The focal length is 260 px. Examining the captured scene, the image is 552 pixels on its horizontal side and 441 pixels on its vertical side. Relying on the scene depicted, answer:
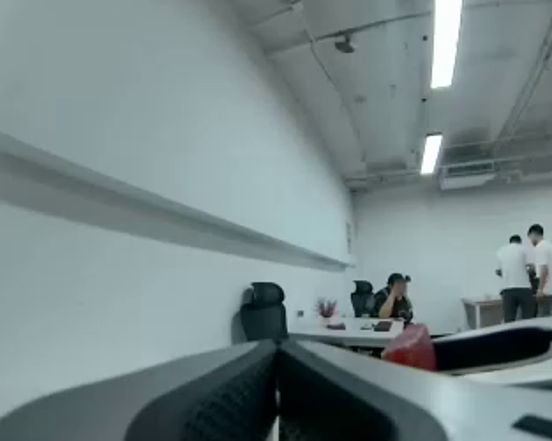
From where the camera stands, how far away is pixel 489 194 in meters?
4.151

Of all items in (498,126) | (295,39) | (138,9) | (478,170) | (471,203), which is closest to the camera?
(138,9)

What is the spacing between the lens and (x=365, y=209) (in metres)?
4.986

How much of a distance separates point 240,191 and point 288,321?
4.299 ft

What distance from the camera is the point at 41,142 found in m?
0.612

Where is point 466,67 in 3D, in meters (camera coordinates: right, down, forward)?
(2.133, -1.704, 2.329)

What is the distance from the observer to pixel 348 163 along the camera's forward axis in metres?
4.142

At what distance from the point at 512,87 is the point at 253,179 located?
11.436 feet

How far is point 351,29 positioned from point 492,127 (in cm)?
312.6

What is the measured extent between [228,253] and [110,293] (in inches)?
31.84

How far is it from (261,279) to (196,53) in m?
1.569

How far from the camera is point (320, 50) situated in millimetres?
1991

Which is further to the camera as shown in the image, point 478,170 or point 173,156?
point 478,170

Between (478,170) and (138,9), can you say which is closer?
(138,9)

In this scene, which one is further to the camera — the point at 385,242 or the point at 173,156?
the point at 385,242

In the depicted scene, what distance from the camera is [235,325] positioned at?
162.6 cm

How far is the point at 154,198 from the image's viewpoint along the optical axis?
106.5 centimetres

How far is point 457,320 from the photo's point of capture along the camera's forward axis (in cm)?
390.9

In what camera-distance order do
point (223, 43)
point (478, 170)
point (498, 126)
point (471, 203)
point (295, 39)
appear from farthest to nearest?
1. point (471, 203)
2. point (478, 170)
3. point (498, 126)
4. point (295, 39)
5. point (223, 43)

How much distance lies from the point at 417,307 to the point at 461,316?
2.603 feet

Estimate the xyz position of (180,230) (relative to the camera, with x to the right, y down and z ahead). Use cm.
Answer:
(-48.8, 5.1, 132.2)

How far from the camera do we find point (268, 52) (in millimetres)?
2091

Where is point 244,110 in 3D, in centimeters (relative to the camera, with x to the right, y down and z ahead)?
(-21.7, -74.5, 170.6)
